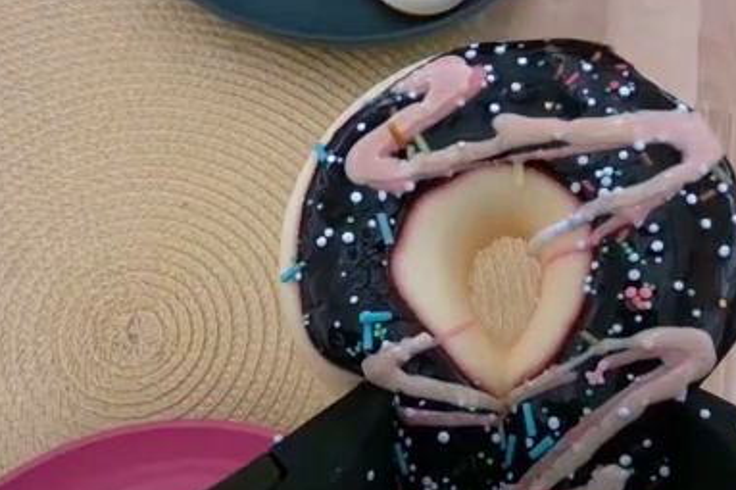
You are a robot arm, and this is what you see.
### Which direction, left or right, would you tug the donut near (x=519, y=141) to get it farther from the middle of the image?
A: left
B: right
B

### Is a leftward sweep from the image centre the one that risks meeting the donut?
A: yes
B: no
B

